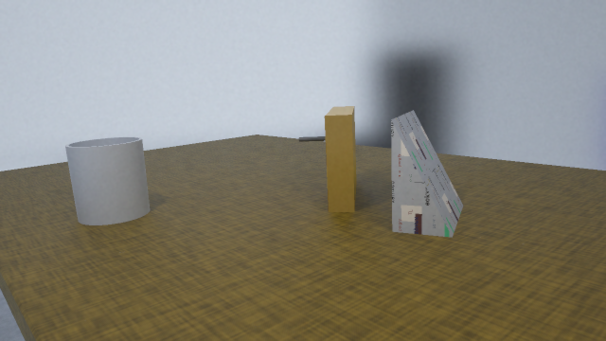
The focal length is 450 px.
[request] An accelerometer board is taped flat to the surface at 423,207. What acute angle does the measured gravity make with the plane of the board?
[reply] 0°
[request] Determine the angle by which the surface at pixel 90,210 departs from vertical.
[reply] 1°
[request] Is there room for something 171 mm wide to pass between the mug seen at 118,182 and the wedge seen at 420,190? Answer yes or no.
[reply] Yes
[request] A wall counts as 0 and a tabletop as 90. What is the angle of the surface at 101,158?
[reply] 1°
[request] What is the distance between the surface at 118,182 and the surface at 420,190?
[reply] 317 mm
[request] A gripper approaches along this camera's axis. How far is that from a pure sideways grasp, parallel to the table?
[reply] 12°
